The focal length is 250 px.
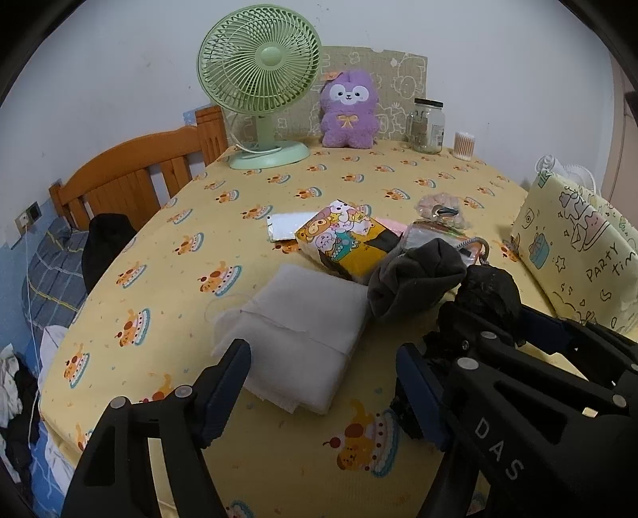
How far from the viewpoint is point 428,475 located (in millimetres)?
82

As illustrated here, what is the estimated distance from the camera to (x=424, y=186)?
0.334 m

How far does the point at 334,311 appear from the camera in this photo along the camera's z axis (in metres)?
0.140

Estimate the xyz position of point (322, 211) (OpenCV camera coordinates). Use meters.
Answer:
(0.001, -0.056, 0.199)

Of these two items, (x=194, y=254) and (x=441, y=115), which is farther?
(x=441, y=115)

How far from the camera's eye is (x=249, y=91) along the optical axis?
289 mm

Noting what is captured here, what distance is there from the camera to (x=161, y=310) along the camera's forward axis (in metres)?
0.169

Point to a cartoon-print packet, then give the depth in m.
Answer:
(347,239), 0.172 m

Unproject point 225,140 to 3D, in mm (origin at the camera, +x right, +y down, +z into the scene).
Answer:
(-271, -389, 573)

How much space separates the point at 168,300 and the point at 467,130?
81.9 centimetres

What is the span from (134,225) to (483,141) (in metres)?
1.238

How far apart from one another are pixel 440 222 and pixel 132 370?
24.7 cm

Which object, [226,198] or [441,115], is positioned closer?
[226,198]

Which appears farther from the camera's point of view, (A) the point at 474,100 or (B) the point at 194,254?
(A) the point at 474,100

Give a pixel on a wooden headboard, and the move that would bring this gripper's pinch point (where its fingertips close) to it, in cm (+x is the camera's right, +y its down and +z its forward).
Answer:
(132, 179), offset (-63.8, -36.7, 46.1)

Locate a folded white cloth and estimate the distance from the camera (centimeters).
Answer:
(299,331), 12.8 centimeters

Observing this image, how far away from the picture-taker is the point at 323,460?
0.095 meters

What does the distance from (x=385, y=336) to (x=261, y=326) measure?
0.250 feet

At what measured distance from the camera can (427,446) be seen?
0.095m

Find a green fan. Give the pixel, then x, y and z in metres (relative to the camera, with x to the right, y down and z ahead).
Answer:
(259, 76), at (-0.096, -0.311, 0.273)

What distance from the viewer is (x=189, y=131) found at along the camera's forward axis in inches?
20.56
